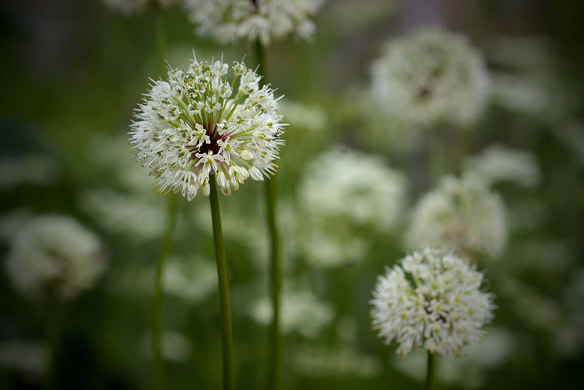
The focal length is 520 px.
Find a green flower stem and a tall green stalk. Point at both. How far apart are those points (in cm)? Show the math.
Green flower stem: at (160, 39), depth ~ 20.6 cm
Tall green stalk: at (436, 154), depth ~ 23.8 cm
Difference across the image ~ 12.7 cm
Depth difference = 23.8 - 20.6 = 3.2 cm
Distance = sqrt(difference across the image**2 + depth difference**2) = sqrt(12.7**2 + 3.2**2) = 13.1 cm
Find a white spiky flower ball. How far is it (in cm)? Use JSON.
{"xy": [207, 129], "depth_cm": 13.8}
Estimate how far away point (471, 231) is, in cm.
21.6
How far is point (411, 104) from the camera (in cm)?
24.1
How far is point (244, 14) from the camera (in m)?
0.177
